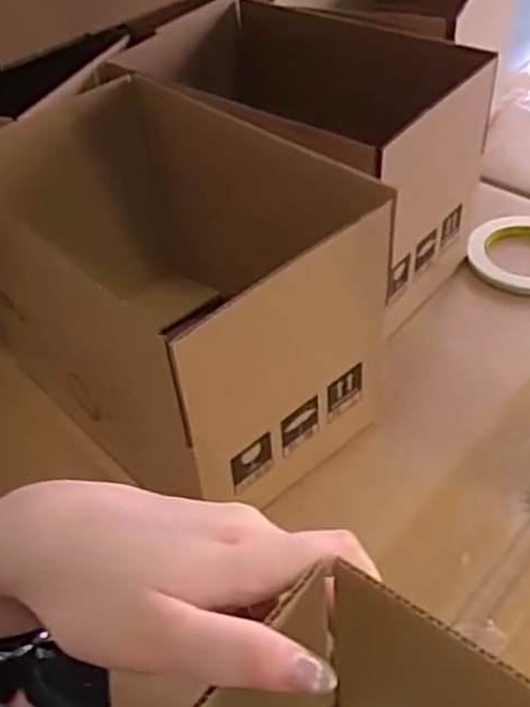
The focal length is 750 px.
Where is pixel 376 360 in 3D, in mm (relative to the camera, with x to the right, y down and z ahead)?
(79, 5, 532)

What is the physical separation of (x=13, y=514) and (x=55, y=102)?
14.94 inches

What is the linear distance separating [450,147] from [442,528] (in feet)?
0.95

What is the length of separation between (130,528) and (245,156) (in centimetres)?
32.4

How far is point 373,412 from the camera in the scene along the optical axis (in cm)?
56.2

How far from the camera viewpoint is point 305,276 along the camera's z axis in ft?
1.38

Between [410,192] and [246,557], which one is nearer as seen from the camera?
[246,557]

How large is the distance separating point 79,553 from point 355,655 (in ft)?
0.45

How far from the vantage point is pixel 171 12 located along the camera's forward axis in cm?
66.3

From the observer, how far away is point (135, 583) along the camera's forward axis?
257 millimetres

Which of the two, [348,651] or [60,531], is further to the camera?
[348,651]

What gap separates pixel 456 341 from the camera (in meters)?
0.64

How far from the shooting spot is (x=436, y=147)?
1.834 feet

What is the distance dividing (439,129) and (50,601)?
0.43 m

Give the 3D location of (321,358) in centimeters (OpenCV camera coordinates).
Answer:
(3.6, 0.3, 48.1)

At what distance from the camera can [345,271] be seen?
1.466 feet

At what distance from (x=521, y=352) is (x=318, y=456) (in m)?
0.21

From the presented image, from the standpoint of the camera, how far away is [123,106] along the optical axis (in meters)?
0.56

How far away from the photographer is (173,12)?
2.184ft

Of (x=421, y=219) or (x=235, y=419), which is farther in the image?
(x=421, y=219)

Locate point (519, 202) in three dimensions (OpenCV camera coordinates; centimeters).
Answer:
(26.7, -15.8, 78.8)

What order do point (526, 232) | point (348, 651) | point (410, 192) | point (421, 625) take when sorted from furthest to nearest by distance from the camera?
point (526, 232)
point (410, 192)
point (348, 651)
point (421, 625)

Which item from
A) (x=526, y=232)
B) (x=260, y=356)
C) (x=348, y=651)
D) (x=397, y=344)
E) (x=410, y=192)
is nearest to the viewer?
(x=348, y=651)
